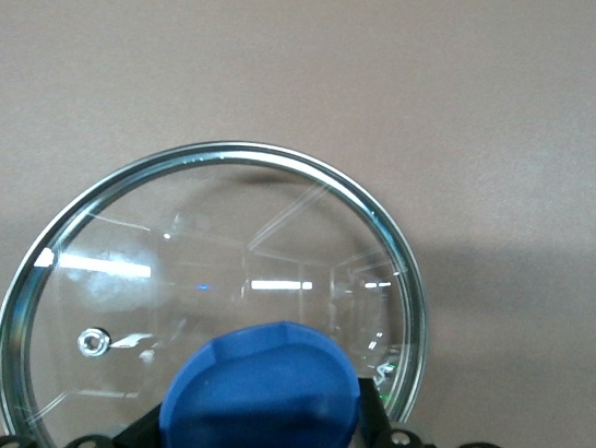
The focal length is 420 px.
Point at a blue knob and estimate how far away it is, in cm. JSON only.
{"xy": [259, 409], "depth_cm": 12.1}
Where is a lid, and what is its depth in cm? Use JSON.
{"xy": [203, 242], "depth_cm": 20.2}
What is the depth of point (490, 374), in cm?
21.3
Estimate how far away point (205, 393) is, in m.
0.12
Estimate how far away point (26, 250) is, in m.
0.21
